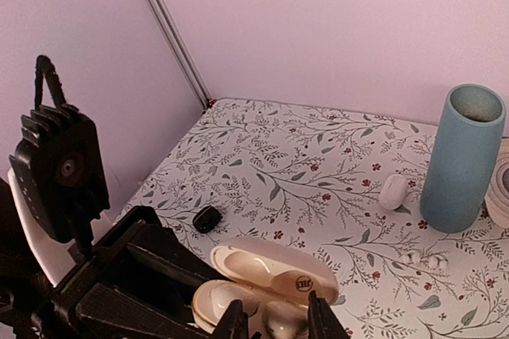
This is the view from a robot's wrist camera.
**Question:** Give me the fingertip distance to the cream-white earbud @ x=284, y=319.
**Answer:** 6 millimeters

